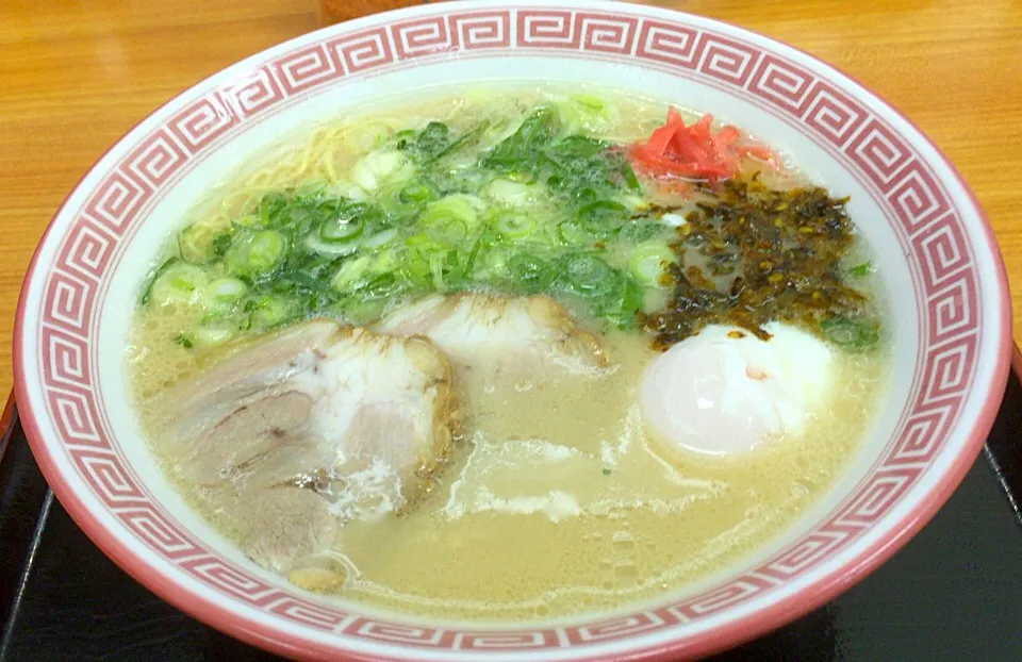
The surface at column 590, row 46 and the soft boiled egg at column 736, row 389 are 132 mm apart.
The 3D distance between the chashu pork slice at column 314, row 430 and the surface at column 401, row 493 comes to 25 mm.
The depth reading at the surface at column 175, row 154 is 300 mm.
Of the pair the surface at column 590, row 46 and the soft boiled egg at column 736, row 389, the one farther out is the surface at column 590, row 46.
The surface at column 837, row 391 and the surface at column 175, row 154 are 175 mm apart.
